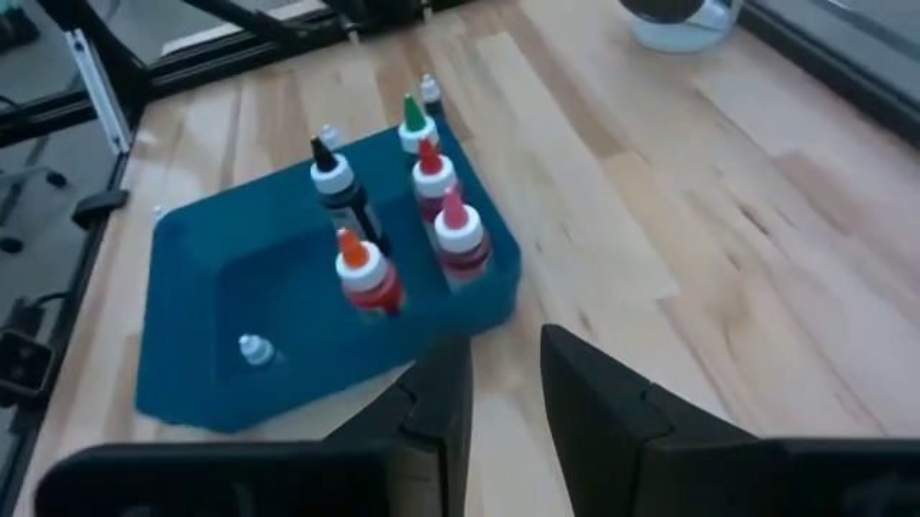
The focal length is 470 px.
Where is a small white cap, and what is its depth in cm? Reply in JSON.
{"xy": [462, 239], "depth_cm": 27.1}
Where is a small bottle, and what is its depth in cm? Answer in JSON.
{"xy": [342, 194], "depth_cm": 33.5}
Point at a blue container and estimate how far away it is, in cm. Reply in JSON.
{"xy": [245, 280], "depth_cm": 40.9}
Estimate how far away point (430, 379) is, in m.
0.076
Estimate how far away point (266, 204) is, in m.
0.407
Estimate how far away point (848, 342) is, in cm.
28.9
